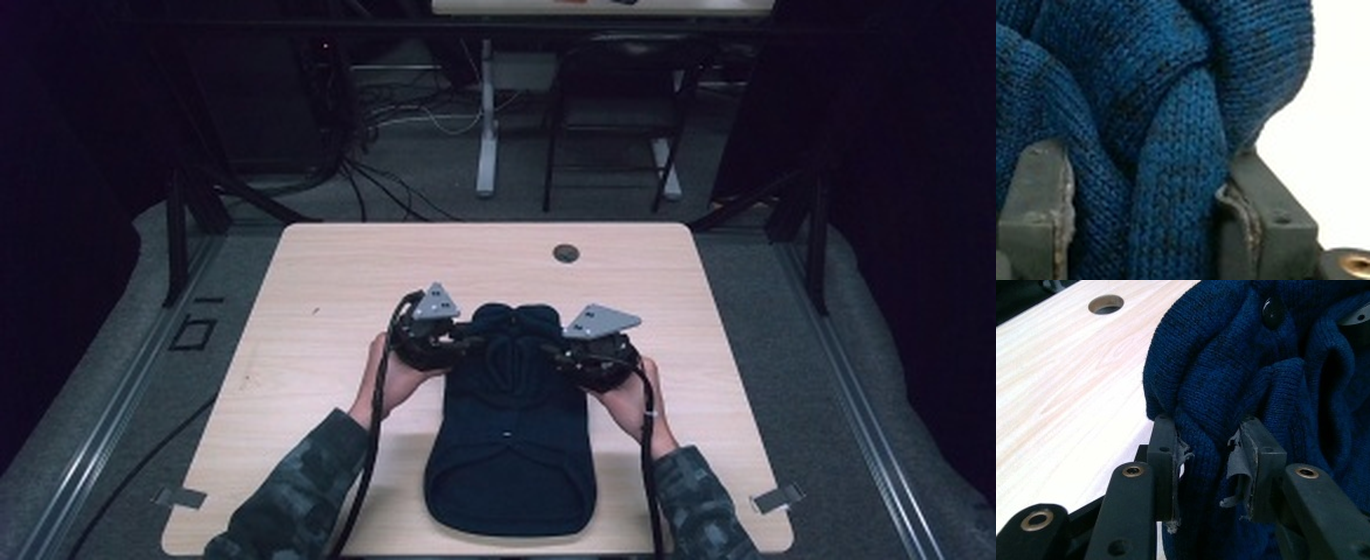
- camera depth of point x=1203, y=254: 8.4 cm
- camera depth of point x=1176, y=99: 8.4 cm
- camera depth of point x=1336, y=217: 27.6 cm
